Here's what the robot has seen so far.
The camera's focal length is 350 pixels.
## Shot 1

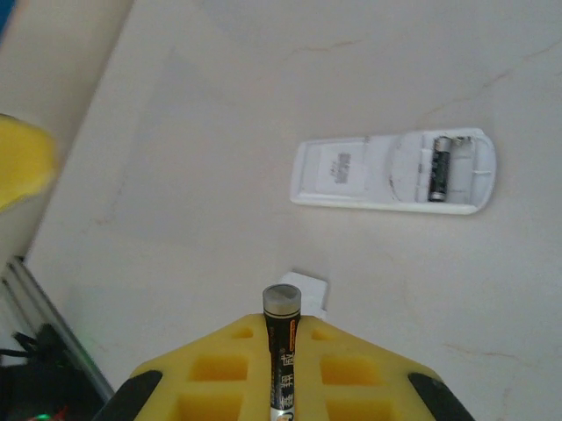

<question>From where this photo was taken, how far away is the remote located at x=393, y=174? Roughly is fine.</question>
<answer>9 in</answer>
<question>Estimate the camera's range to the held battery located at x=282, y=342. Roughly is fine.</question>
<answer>4 in</answer>
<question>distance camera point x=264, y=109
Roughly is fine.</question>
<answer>14 in</answer>
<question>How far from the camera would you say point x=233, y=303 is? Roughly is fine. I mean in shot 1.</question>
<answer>12 in</answer>
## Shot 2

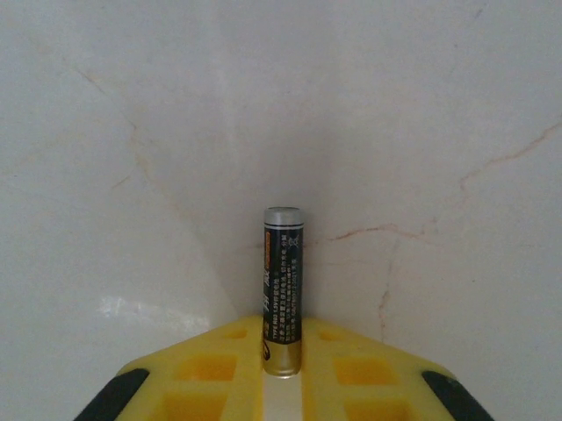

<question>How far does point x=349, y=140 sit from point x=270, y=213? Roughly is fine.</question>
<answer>1 in</answer>
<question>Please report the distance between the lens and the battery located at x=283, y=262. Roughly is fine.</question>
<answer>3 in</answer>
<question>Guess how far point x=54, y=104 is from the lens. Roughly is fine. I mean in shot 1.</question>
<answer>24 in</answer>
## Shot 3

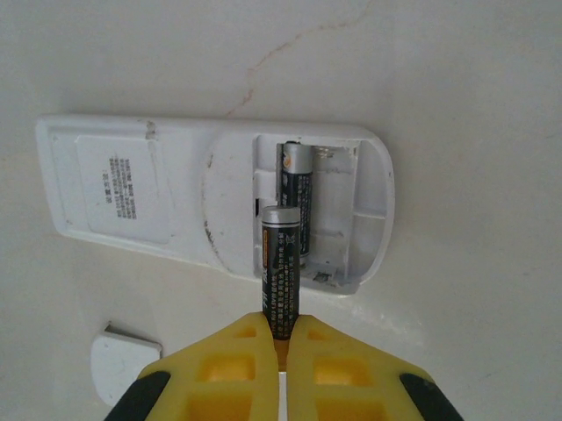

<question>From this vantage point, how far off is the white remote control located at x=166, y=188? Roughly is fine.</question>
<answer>5 in</answer>
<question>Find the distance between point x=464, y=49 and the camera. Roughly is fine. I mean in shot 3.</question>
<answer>4 in</answer>
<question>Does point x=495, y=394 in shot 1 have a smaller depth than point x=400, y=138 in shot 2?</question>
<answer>no</answer>
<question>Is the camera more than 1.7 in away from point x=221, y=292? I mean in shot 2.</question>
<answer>yes</answer>
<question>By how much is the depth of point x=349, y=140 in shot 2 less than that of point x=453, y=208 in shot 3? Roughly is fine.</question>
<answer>1 in</answer>
